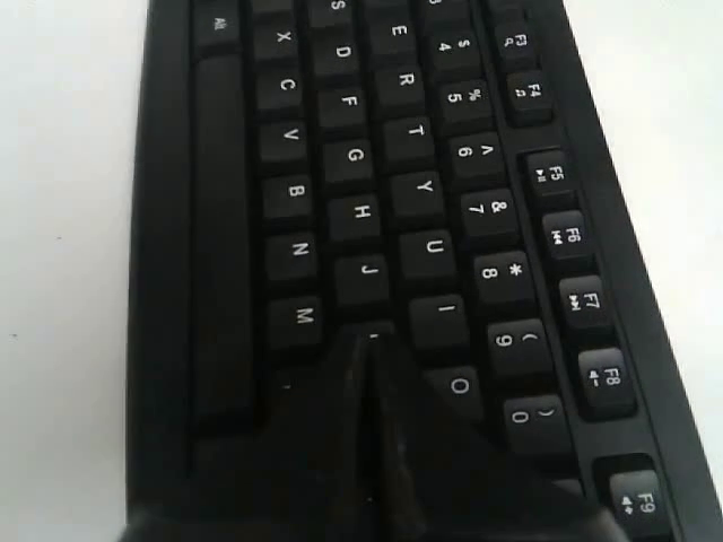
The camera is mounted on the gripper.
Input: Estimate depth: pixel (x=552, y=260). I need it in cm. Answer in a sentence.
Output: It's about 14.9cm away.
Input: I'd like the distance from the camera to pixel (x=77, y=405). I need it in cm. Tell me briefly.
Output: Depth: 16.5cm.
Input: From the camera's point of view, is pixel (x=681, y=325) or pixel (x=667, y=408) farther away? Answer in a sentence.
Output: Pixel (x=681, y=325), it's more distant.
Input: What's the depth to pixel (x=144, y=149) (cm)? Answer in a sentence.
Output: Pixel (x=144, y=149) sits about 17.9cm away.
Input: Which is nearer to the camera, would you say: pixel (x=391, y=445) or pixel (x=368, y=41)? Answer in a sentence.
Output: The nearer one is pixel (x=391, y=445).
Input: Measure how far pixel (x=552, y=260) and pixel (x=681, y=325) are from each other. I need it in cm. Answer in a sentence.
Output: My estimate is 4.5cm.
